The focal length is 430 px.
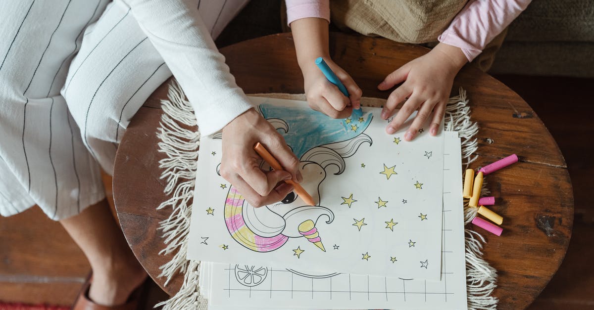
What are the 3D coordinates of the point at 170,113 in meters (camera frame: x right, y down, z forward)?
(-0.20, -0.07, 0.67)

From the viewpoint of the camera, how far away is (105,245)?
2.95 ft

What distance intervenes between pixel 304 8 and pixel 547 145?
435 mm

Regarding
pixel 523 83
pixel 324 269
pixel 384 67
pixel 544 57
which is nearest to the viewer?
pixel 324 269

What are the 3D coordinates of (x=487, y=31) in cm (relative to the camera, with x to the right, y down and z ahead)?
(30, -20, 68)

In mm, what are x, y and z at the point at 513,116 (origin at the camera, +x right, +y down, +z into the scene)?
(340, -60, 673)

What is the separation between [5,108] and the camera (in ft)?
2.24

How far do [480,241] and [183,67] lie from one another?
50 cm

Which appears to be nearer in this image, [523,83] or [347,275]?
[347,275]

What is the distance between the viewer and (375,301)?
22.8 inches

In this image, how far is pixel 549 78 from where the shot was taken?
1266 millimetres

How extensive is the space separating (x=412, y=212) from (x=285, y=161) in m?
0.20

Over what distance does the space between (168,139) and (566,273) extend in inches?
39.5

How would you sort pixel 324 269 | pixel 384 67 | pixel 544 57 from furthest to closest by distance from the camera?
pixel 544 57 → pixel 384 67 → pixel 324 269

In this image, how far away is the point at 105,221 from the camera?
903 millimetres

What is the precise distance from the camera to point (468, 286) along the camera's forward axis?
59 centimetres

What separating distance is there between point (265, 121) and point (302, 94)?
0.10m

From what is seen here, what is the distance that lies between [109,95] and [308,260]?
15.5 inches

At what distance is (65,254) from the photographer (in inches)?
42.4

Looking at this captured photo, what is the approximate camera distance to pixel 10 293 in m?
1.06

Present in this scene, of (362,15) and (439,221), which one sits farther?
(362,15)

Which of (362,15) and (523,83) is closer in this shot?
(362,15)

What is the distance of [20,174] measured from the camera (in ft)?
2.35
